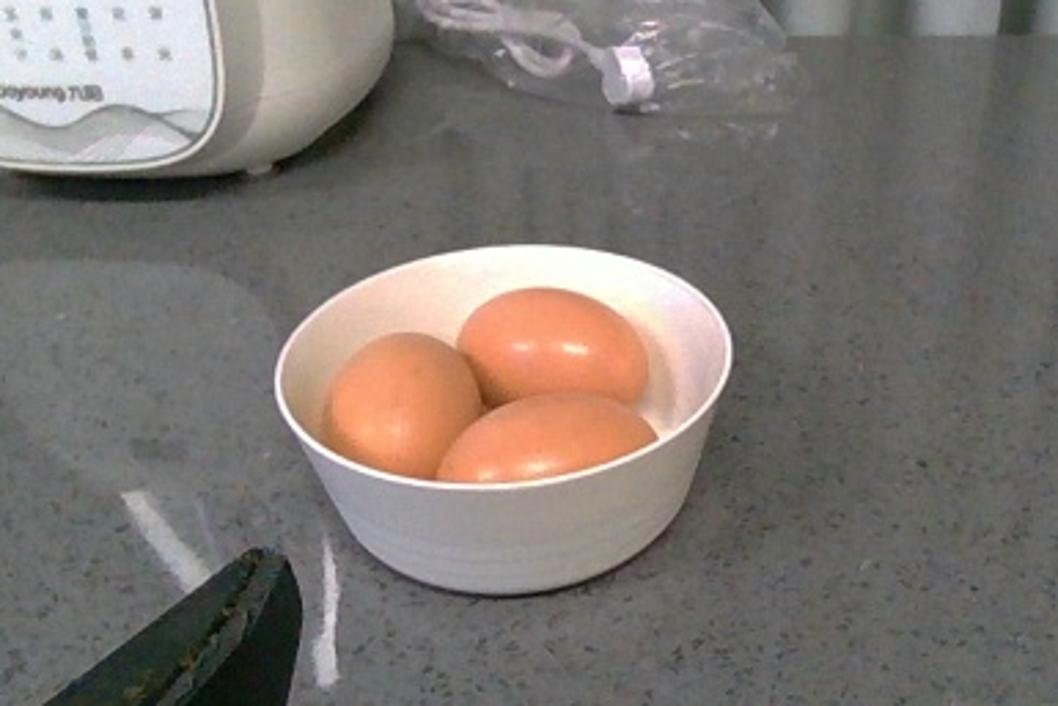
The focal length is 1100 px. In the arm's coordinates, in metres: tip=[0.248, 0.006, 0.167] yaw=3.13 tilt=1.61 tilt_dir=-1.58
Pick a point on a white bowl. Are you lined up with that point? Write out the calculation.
White bowl: pixel (507, 539)
Going straight down, the gripper lands: below the image
Gap right in the image ≈ -0.040 m
Gap up in the image ≈ 0.120 m
Image right, in the arm's axes = (cos(yaw), sin(yaw)) = (cos(3.13), sin(3.13)) = (-1.000, 0.012)
Image up, in the arm's axes = (-sin(yaw), cos(yaw)) = (-0.012, -1.000)
Move = gap right × image right + gap up × image up = -0.040 × (-1.000, 0.012) + 0.120 × (-0.012, -1.000) = (0.039, -0.120) m
Goal = tip + move = (0.248, 0.006) + (0.039, -0.120) = (0.287, -0.114) m
Length of the move = √(0.039² + (-0.120)²) = 0.126 m
Lined up (within 0.02 m)? 0.126 ≥ 0.02, so no
